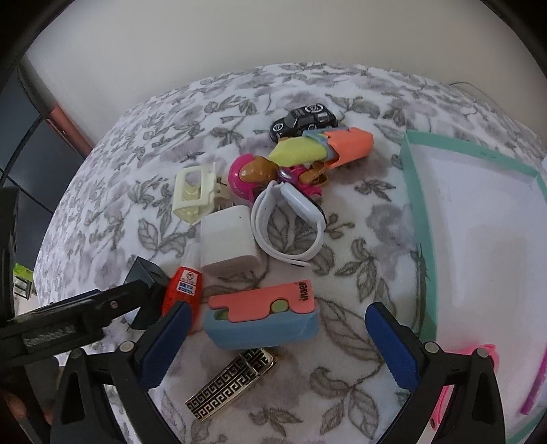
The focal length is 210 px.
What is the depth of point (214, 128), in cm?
23.4
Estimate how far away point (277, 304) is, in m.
0.116
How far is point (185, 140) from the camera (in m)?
0.262
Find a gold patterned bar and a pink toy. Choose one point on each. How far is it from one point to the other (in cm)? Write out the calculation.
Gold patterned bar: at (232, 386), depth ~ 10.8 cm
Pink toy: at (246, 174), depth ~ 15.2 cm
Gap across the image ~ 14.2 cm
Depth gap = 15.2 - 10.8 = 4.4 cm
Distance = sqrt(gap across the image**2 + depth gap**2) = sqrt(14.2**2 + 4.4**2) = 14.9 cm
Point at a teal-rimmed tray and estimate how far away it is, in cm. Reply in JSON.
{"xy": [422, 219], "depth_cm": 11.9}
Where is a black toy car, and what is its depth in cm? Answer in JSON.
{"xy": [303, 120], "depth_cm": 18.4}
